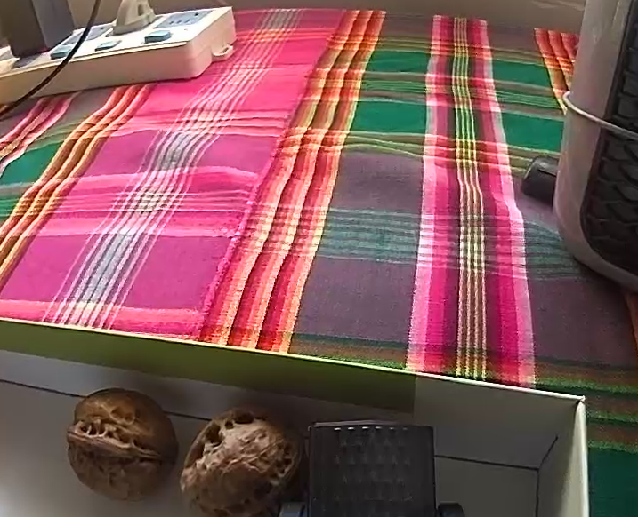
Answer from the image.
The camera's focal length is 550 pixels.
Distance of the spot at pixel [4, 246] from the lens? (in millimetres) 221 millimetres
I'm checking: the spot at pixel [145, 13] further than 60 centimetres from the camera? no
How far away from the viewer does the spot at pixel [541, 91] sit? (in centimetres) 29.1 centimetres
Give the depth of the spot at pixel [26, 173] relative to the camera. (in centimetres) 26.8 centimetres
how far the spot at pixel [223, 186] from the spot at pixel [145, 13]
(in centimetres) 21.1 centimetres
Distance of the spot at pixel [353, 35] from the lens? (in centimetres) 36.0 centimetres
